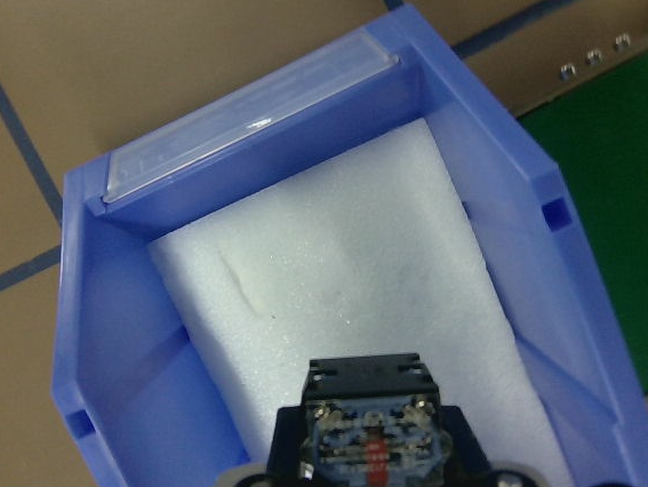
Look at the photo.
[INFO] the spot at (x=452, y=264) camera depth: 12 in.
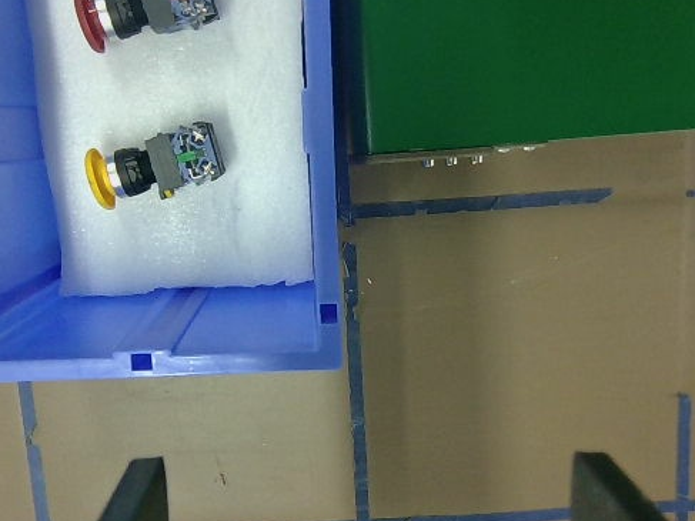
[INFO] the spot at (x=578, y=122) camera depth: 16 in.
